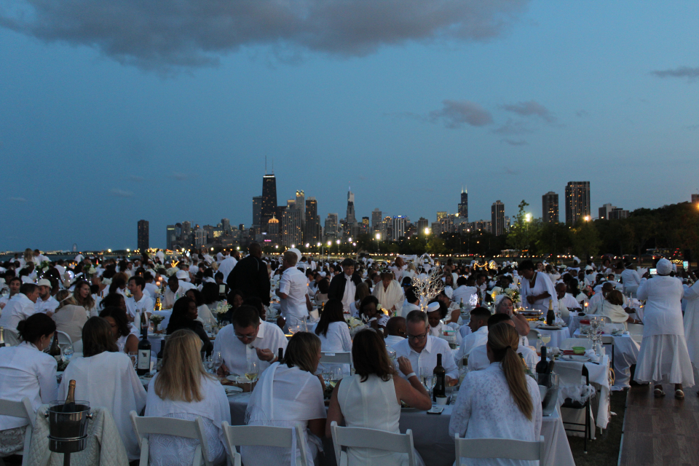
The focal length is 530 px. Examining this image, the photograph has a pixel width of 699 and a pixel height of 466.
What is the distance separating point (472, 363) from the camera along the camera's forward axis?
15.6 ft

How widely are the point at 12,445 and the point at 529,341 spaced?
6.35 metres

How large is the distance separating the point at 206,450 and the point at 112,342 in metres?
1.26

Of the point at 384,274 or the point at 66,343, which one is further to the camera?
the point at 384,274

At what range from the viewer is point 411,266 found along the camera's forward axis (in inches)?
682

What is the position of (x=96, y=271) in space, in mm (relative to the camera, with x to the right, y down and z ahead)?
(-7490, 1153, 15633)

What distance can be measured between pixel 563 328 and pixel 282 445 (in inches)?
252

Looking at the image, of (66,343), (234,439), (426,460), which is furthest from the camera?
(66,343)

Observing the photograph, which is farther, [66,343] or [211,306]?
[211,306]

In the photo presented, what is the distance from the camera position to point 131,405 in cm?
407

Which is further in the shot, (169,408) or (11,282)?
(11,282)

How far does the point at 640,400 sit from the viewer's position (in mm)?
7715

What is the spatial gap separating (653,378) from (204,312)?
690 centimetres

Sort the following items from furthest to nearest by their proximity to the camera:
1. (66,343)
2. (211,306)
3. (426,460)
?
(211,306), (66,343), (426,460)

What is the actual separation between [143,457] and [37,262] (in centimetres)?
1634

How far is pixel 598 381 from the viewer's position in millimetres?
6121

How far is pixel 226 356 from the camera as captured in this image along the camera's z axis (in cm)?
523

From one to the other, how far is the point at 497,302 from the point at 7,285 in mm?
11563

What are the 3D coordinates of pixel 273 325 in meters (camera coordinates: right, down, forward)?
(-0.77, 0.93, 5.32)

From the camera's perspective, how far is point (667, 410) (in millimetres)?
7227

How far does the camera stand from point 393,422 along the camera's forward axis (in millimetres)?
3477

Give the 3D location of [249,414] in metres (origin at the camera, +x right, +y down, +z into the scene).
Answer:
(-0.71, 1.28, 3.72)

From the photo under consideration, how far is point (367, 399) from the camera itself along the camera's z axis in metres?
3.41
